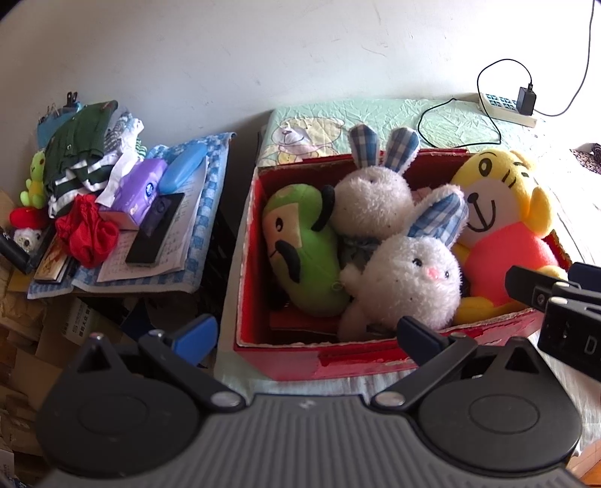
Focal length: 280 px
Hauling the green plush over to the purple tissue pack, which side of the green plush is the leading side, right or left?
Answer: left
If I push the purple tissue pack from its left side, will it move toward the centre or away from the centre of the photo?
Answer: toward the centre
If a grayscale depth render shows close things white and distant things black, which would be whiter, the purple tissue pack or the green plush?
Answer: the green plush
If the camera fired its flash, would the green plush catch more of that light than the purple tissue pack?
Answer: yes
